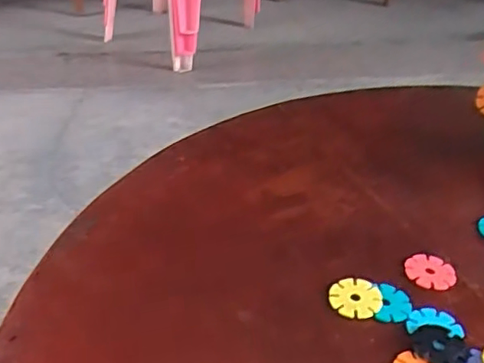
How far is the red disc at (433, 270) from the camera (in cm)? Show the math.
Edges: (403, 264), (457, 280)
Real size: about 3.9 cm
Size in pixels = sqrt((457 - 403)^2 + (280 - 264)^2) = 56 px
Focal length: about 600 px
Depth = focal length * real size / size in pixels = 600 * 3.9 / 56 = 41.8 cm
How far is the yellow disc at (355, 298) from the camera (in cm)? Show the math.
Edges: (327, 298), (383, 298)
Real size: about 3.6 cm
Size in pixels = 383 - 327 = 56 px
Depth = focal length * real size / size in pixels = 600 * 3.6 / 56 = 38.6 cm
